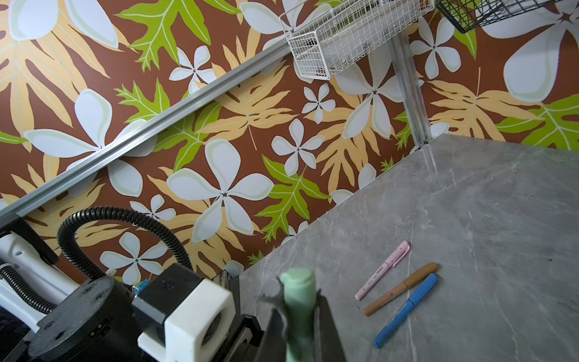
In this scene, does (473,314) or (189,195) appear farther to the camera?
(189,195)

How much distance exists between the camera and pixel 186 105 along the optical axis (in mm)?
503

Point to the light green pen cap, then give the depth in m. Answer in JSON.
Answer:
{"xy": [297, 288], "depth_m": 0.081}

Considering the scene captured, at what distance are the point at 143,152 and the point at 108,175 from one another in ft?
0.30

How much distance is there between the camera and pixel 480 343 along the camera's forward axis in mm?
261

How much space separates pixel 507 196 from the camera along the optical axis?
39.2cm

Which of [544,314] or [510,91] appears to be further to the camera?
[510,91]

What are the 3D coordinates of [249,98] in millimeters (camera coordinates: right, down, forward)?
(-97, -190, 559)

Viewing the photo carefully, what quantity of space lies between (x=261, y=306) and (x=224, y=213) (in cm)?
24.7

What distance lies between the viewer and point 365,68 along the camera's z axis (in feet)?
2.03

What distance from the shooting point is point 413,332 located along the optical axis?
1.002 ft

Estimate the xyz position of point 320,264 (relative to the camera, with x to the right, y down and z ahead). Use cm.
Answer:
(6.9, 17.5, 49.4)

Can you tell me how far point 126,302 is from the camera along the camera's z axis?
0.18 metres

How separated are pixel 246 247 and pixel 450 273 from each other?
503mm

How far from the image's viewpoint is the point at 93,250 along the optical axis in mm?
558

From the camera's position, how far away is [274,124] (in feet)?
1.94

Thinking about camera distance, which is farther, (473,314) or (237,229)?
(237,229)

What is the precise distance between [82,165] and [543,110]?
2.992 ft
